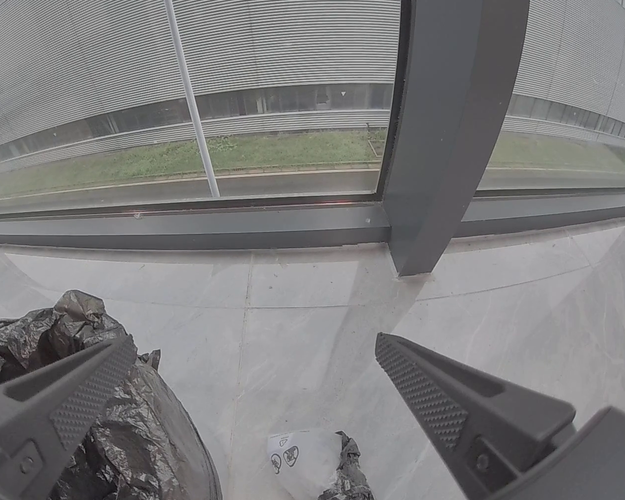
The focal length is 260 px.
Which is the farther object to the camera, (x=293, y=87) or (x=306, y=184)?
(x=306, y=184)

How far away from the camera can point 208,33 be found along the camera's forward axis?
0.862 ft

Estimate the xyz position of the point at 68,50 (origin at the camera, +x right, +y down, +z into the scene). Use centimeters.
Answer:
(-38.1, -31.9, 21.2)

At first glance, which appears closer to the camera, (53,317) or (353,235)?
(53,317)

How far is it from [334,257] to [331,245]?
24 millimetres

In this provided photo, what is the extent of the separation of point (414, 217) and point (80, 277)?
0.633 metres

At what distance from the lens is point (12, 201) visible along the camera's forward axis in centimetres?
40.4

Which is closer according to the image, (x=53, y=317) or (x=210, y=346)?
(x=53, y=317)

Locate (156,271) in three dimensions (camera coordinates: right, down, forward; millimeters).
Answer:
(-288, 48, 427)

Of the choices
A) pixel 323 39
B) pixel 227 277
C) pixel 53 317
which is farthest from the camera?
pixel 227 277

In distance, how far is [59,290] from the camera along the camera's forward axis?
0.373m

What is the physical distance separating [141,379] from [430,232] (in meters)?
0.378

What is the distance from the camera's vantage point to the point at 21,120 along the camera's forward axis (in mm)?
266

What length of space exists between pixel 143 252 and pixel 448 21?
0.610 m

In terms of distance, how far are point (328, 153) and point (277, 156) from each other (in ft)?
0.300

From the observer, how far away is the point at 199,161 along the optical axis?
41.7cm

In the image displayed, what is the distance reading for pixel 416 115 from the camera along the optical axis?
0.321 meters

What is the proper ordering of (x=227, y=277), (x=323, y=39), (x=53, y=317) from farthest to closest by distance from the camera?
(x=227, y=277) > (x=323, y=39) > (x=53, y=317)

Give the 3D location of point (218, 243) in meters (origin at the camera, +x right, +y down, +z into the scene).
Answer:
(-0.172, -0.009, 0.455)

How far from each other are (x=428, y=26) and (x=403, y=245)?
0.316 metres

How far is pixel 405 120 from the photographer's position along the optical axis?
0.352m

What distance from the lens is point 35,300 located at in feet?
1.122

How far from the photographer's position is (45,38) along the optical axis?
0.180 meters
